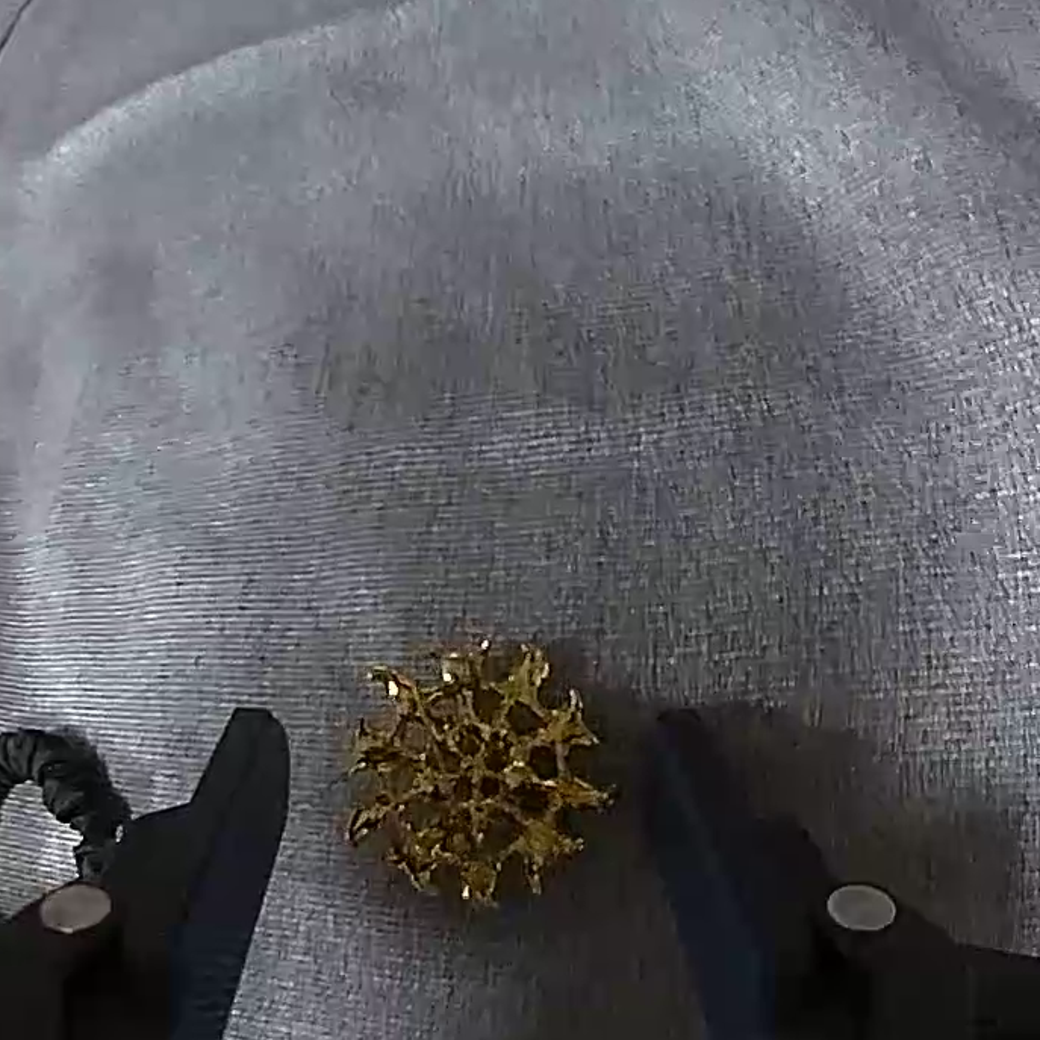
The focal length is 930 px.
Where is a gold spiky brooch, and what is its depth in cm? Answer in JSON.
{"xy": [465, 757], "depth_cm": 12.5}
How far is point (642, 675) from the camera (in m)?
0.12
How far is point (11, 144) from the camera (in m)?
0.28
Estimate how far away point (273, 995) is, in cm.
13.0
